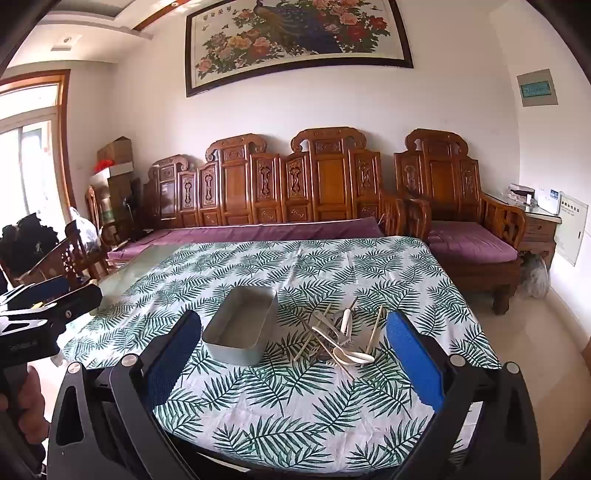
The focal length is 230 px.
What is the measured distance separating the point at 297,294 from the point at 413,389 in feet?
1.256

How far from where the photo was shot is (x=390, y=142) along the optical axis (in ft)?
4.462

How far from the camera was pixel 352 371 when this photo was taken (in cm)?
36.1

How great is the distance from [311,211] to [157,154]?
154.4cm

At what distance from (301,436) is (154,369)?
1.003 feet

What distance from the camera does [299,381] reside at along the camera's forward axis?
35.5cm

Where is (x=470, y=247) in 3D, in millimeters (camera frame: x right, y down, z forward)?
(879, -9, 890)

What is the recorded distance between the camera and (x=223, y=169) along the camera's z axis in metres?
1.620

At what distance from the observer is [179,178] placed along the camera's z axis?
67.73 inches

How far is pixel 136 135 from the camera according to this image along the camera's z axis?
168.3 centimetres

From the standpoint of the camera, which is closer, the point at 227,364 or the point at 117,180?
the point at 227,364

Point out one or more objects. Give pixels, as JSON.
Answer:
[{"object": "window", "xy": [26, 148]}, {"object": "small side table", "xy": [539, 218]}]

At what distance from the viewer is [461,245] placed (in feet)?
3.018

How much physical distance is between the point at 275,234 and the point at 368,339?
1024 millimetres

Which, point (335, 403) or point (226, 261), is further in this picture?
point (226, 261)

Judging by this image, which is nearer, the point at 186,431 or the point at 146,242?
the point at 186,431

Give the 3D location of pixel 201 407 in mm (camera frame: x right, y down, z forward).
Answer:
(-161, 274, 300)

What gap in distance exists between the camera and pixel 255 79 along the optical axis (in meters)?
1.348
